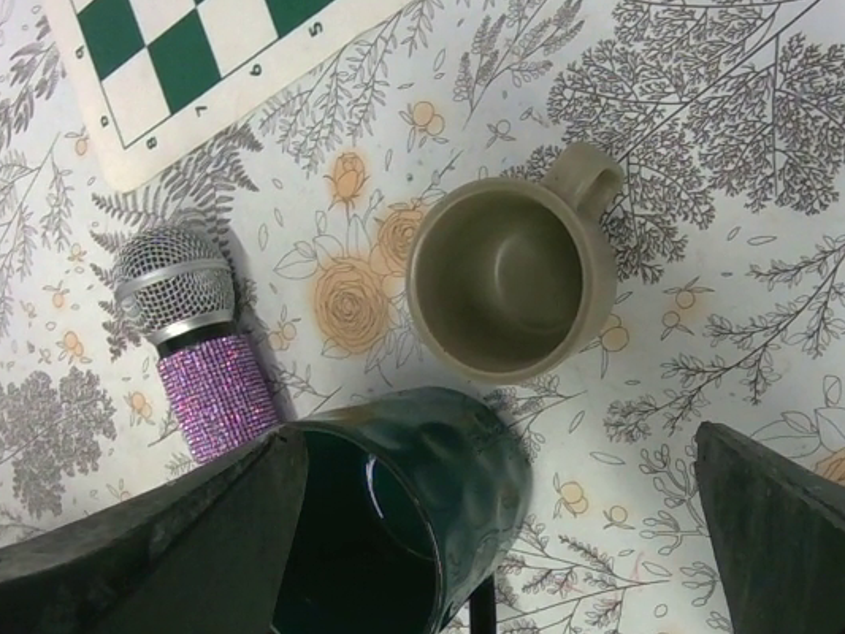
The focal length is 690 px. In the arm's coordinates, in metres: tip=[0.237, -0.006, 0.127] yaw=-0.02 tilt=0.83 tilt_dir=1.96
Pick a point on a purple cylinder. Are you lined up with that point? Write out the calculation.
Purple cylinder: pixel (217, 392)
Where the gripper would land if lowered straight down: (633, 361)
Offset right in the image ≈ -0.174 m
Offset up in the image ≈ -0.017 m
Image right, in the arm's axes = (cos(yaw), sin(yaw)) = (cos(-0.02), sin(-0.02)) = (1.000, -0.020)
Image up, in the arm's axes = (-sin(yaw), cos(yaw)) = (0.020, 1.000)
Move = offset right × image right + offset up × image up = -0.174 × (1.000, -0.020) + (-0.017) × (0.020, 1.000) = (-0.174, -0.014) m
New position = tip + move = (0.237, -0.006) + (-0.174, -0.014) = (0.063, -0.020) m
Length of the move = √((-0.174)² + (-0.014)²) = 0.175 m
Lined up (within 0.02 m)? 0.175 ≥ 0.02, so no
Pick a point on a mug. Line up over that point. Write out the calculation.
Mug: pixel (428, 488)
Where the gripper would land if lowered straight down: (633, 361)
Offset right in the image ≈ -0.044 m
Offset up in the image ≈ -0.031 m
Image right, in the arm's axes = (cos(yaw), sin(yaw)) = (cos(-0.02), sin(-0.02)) = (1.000, -0.020)
Image up, in the arm's axes = (-sin(yaw), cos(yaw)) = (0.020, 1.000)
Move = offset right × image right + offset up × image up = -0.044 × (1.000, -0.020) + (-0.031) × (0.020, 1.000) = (-0.045, -0.030) m
New position = tip + move = (0.237, -0.006) + (-0.045, -0.030) = (0.192, -0.036) m
Length of the move = √((-0.045)² + (-0.030)²) = 0.054 m
Lined up already (within 0.02 m)? 0.054 ≥ 0.02, so no
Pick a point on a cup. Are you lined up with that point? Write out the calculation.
Cup: pixel (512, 274)
Where the gripper would land if lowered straight down: (633, 361)
Offset right in the image ≈ -0.046 m
Offset up in the image ≈ 0.033 m
Image right, in the arm's axes = (cos(yaw), sin(yaw)) = (cos(-0.02), sin(-0.02)) = (1.000, -0.020)
Image up, in the arm's axes = (-sin(yaw), cos(yaw)) = (0.020, 1.000)
Move = offset right × image right + offset up × image up = -0.046 × (1.000, -0.020) + 0.033 × (0.020, 1.000) = (-0.045, 0.034) m
New position = tip + move = (0.237, -0.006) + (-0.045, 0.034) = (0.192, 0.028) m
Length of the move = √((-0.045)² + 0.034²) = 0.056 m
Lined up (within 0.02 m)? 0.056 ≥ 0.02, so no
